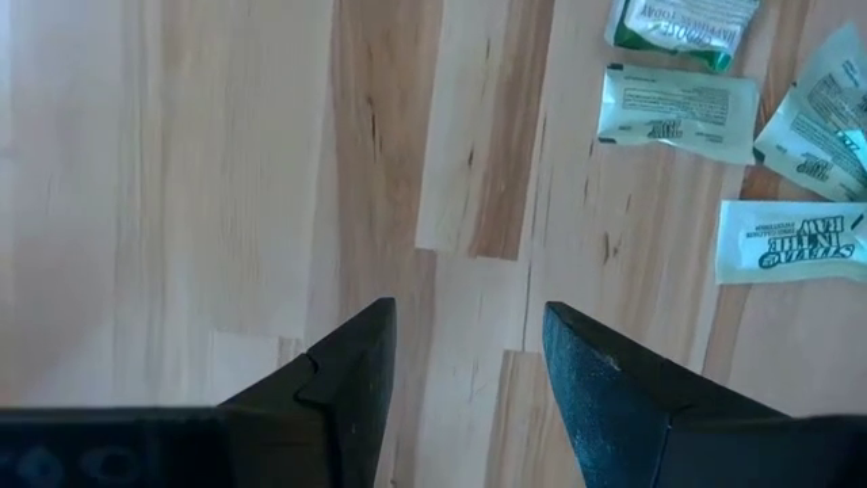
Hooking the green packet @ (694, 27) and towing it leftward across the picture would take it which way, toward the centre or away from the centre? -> Toward the centre
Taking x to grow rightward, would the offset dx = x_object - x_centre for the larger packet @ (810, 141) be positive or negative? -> Positive
